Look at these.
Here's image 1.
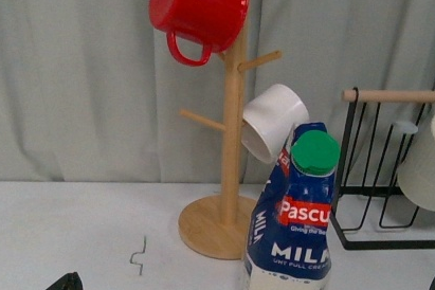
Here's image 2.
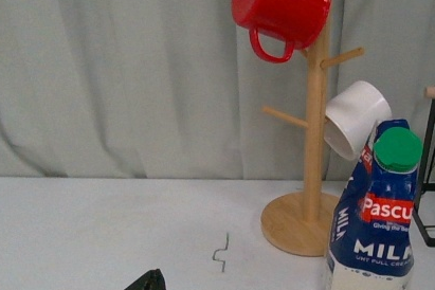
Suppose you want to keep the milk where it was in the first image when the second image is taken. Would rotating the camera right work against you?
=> no
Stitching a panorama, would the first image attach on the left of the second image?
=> no
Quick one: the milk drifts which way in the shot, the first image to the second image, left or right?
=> right
